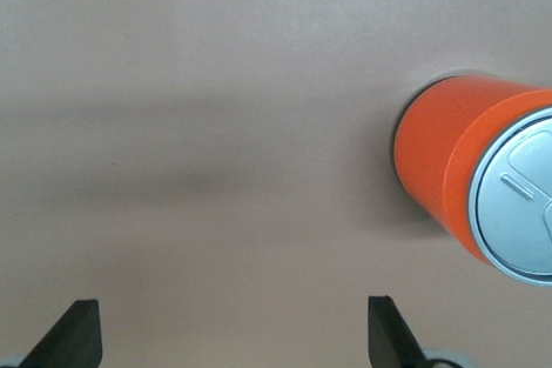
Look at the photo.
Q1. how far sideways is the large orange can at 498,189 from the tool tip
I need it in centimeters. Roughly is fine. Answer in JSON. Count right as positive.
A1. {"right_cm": 21}

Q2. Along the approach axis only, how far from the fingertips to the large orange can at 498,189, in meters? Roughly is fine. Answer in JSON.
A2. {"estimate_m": 0.22}

